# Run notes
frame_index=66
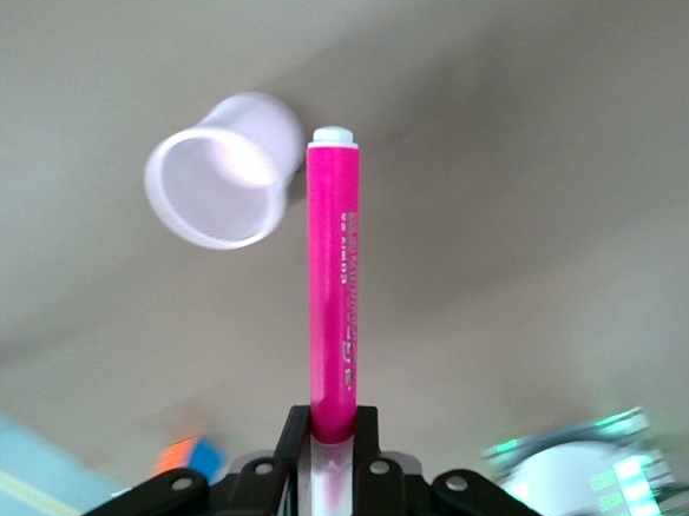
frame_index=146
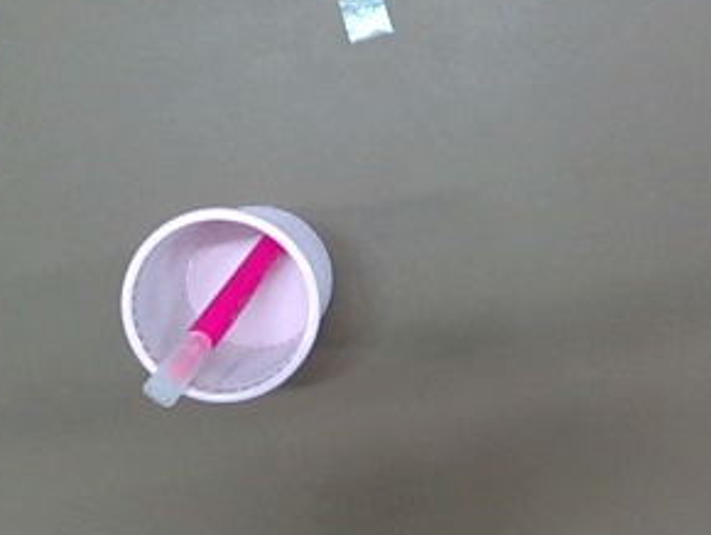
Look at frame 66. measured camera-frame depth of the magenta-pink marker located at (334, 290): 13.2 centimetres
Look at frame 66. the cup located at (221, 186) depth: 38.1 centimetres
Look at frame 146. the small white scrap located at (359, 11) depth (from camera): 51.9 centimetres
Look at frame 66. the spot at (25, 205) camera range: 45.0 centimetres
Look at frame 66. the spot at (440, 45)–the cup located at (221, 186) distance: 20.4 centimetres
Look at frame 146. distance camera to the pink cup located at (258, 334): 53.5 centimetres
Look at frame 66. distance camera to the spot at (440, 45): 33.5 centimetres
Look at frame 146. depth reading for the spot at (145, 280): 46.3 centimetres
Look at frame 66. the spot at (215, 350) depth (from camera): 54.5 centimetres
